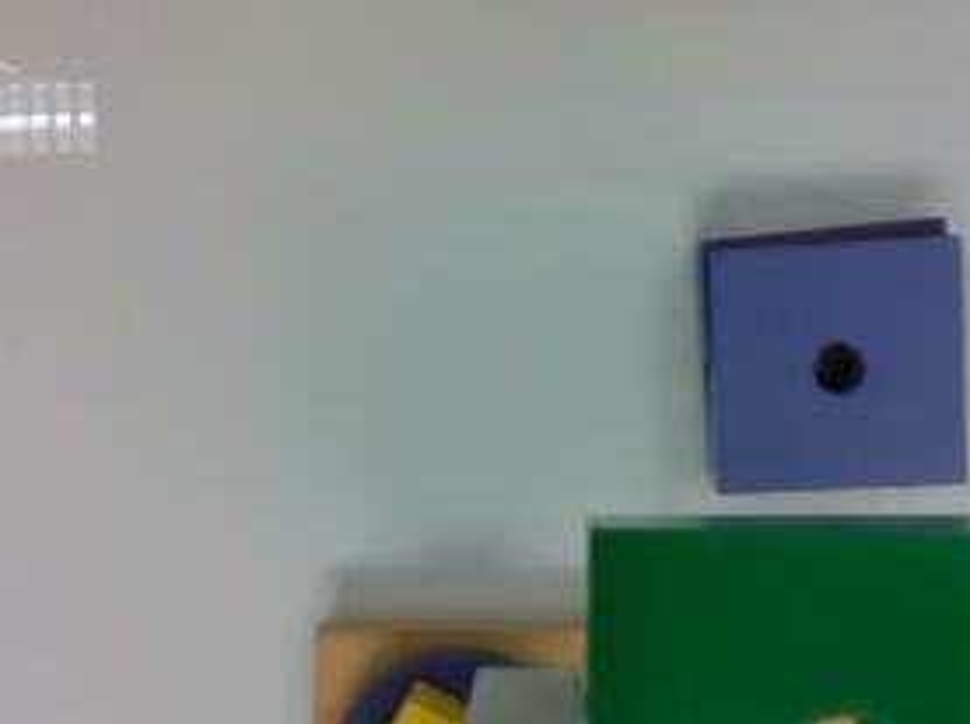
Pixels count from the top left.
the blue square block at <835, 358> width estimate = 79 millimetres
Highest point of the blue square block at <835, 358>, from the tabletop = 29 millimetres
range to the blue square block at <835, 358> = 350 millimetres
